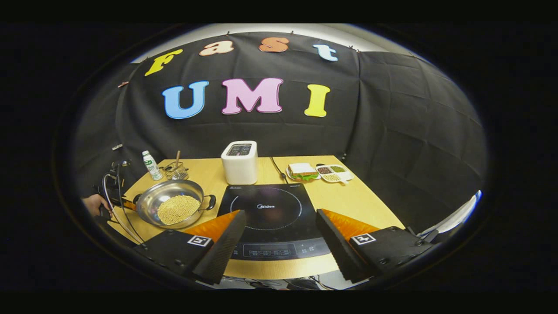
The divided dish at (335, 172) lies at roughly 58.4 centimeters from the camera.
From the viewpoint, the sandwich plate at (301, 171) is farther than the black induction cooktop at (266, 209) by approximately 18.3 centimeters.
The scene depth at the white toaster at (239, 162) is 44.8 centimeters.
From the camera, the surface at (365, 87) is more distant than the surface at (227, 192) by 19.4 centimeters.
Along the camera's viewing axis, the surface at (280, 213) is 33.8 centimeters out.
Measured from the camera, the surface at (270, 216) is 32.3 centimeters away.
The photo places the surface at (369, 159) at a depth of 79.4 centimeters.
